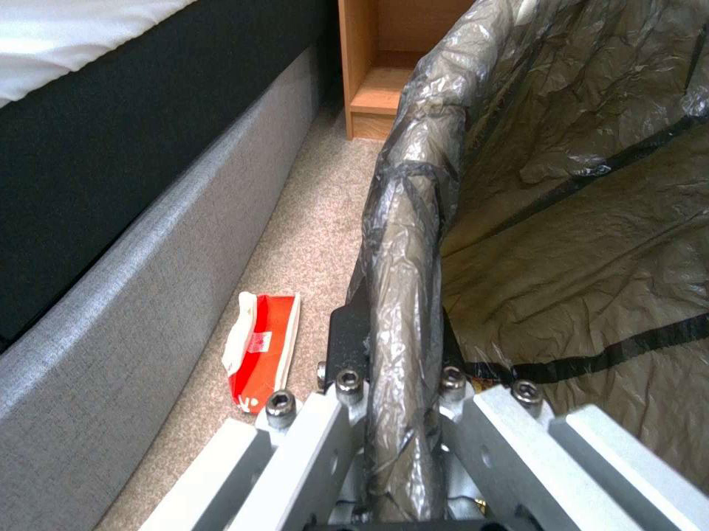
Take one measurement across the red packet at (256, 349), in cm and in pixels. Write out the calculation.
Physical span ≈ 10.1 cm
Edges: (226, 342), (291, 357)
Span in the image = √((291 - 226)² + (357 - 342)²) = 67 px
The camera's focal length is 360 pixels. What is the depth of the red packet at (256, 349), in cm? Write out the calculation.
Depth = focal length × physical span / span in the image = 360 × 10.1 / 67 = 54.3 cm
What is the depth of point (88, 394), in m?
0.415
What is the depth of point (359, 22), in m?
0.839
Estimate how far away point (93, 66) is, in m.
0.388
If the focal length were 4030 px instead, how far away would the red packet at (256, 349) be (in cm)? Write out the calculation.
Depth = focal length × physical span / span in the image = 4030 × 10.1 / 67 = 607.5 cm
